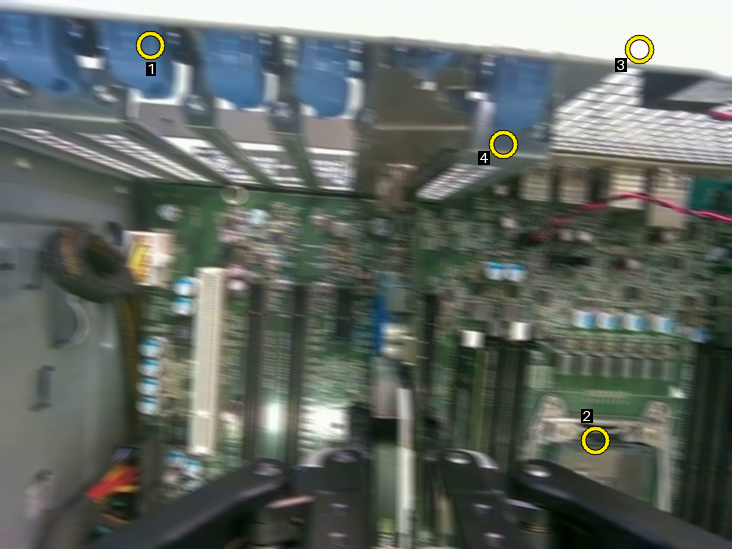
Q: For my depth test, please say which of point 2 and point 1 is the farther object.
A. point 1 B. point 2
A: B. point 2
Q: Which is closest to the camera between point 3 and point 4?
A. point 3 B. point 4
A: A. point 3
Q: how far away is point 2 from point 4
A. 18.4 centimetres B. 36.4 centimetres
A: A. 18.4 centimetres
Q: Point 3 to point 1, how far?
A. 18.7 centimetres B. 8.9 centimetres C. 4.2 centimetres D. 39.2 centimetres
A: B. 8.9 centimetres
